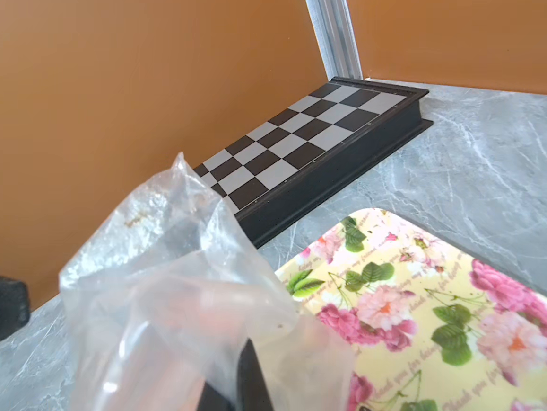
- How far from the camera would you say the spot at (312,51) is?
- Depth: 53.7 centimeters.
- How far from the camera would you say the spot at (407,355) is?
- Depth: 20.5 centimeters.
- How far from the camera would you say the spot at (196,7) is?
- Depth: 41.7 centimeters.
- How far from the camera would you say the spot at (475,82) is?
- Depth: 41.3 centimeters.
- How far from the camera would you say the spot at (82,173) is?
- Depth: 41.7 centimeters.
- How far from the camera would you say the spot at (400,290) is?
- Depth: 23.6 centimeters.
